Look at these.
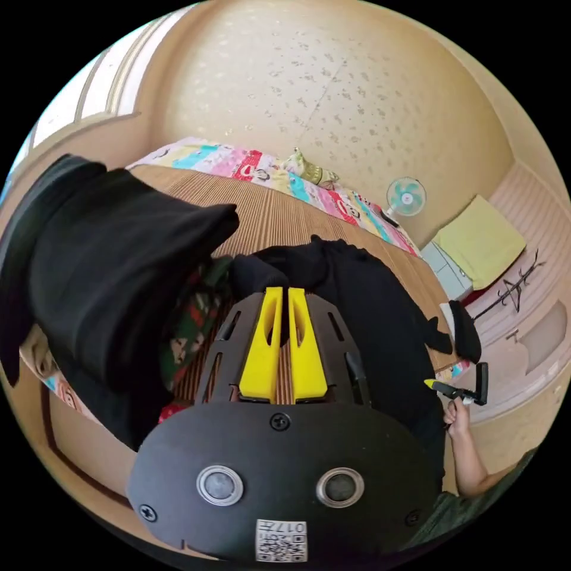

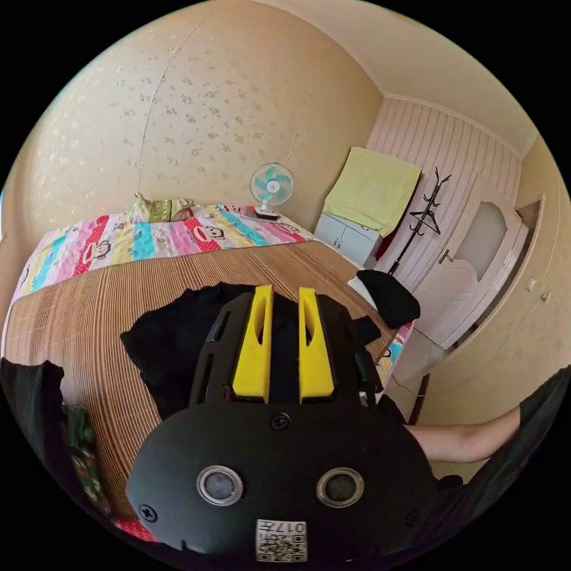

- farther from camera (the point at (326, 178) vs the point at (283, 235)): The point at (326, 178)
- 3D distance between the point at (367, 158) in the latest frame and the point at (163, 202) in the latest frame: 3.1 m
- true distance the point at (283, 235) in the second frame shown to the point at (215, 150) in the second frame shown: 1.3 m
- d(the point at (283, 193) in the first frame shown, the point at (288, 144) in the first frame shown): 1.1 m
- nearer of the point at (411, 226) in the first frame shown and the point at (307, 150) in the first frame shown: The point at (307, 150) in the first frame shown
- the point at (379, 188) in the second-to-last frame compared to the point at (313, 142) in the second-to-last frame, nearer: The point at (313, 142) in the second-to-last frame
